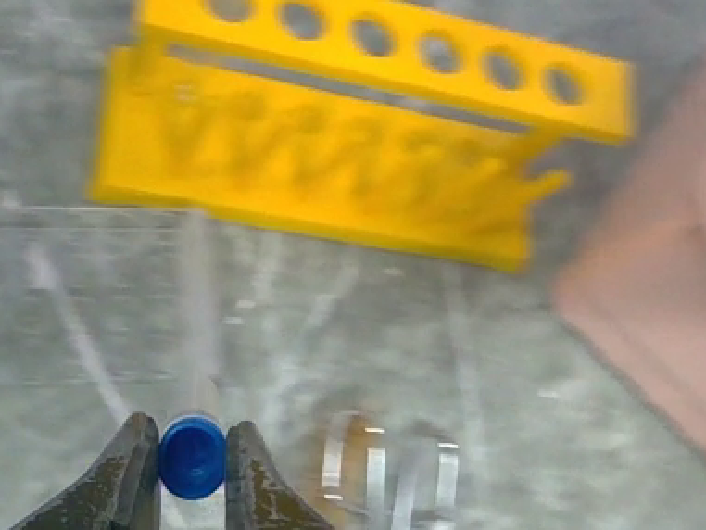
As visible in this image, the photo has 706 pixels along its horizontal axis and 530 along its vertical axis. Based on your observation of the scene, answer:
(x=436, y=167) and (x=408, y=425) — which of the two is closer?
(x=408, y=425)

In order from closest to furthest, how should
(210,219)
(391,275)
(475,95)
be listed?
(475,95), (210,219), (391,275)

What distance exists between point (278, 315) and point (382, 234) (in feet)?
0.23

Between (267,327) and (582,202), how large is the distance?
215 mm

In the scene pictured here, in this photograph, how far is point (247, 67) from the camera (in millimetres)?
427

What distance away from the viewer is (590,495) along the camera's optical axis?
440mm

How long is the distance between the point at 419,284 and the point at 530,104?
0.11m

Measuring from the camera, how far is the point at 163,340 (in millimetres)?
364

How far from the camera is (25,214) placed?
354mm

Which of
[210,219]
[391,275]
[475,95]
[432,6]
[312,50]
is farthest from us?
[432,6]

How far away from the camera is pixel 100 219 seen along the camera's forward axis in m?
0.37

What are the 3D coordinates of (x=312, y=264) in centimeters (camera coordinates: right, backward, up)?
(-2.2, -41.0, 0.0)

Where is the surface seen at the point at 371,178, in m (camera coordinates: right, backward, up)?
(0.008, -0.423, 0.043)

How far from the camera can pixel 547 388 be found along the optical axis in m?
0.45

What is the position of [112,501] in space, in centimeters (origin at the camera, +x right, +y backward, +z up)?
(-3.0, -9.6, -3.0)

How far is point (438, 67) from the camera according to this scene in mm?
369

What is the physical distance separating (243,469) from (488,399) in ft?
1.09

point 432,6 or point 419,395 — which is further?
point 432,6

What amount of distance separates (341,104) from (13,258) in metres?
0.18

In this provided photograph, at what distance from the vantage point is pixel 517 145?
44.5 cm

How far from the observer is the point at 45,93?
0.38 meters

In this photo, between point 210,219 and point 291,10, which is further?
point 210,219

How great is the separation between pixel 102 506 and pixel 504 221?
1.240 feet
